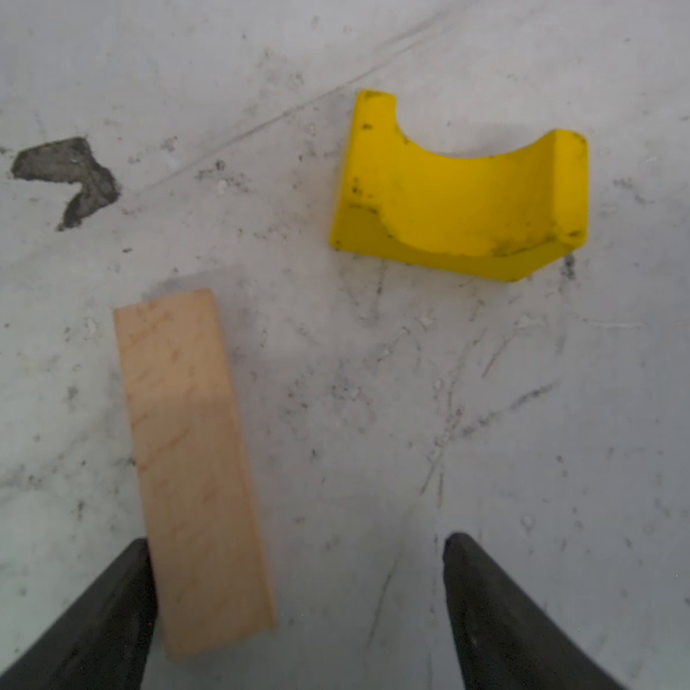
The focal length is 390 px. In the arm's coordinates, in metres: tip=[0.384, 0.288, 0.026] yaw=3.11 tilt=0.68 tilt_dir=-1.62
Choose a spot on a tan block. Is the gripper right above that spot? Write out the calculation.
Tan block: pixel (191, 472)
Spot straight below the gripper: (294, 546)
Gap right in the picture: about -0.024 m
Gap up in the picture: about 0.019 m
Picture right, in the arm's axes = (cos(yaw), sin(yaw)) = (cos(3.11), sin(3.11)) = (-1.000, 0.032)
Picture up, in the arm's axes = (-sin(yaw), cos(yaw)) = (-0.032, -1.000)
Move = gap right * picture right + gap up * picture up = -0.024 * (-1.000, 0.032) + 0.019 * (-0.032, -1.000) = (0.023, -0.020) m
Goal = tip + move = (0.384, 0.288) + (0.023, -0.020) = (0.407, 0.268) m
Length of the move = sqrt(0.023^2 + (-0.020)^2) = 0.030 m
Lined up (within 0.02 m)? 0.030 >= 0.02, so no
